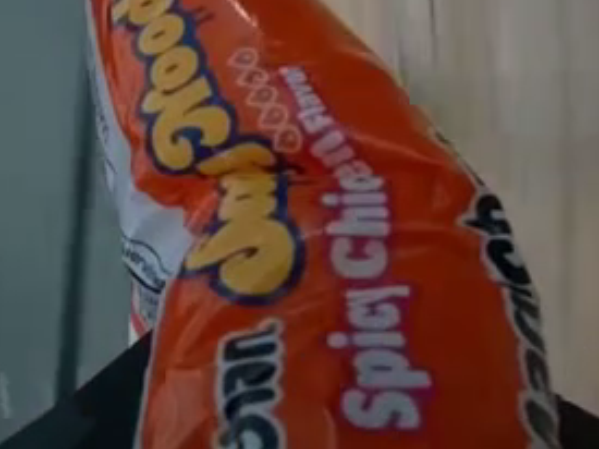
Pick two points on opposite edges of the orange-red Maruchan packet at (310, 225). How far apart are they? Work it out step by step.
Real span ≈ 4.7 cm
Edge pixels: (125, 247), (499, 203)
Apparent span = √((499 − 125)² + (247 − 203)²) = 377 px
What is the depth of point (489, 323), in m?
0.07
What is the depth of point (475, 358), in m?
0.06
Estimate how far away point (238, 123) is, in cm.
8.3
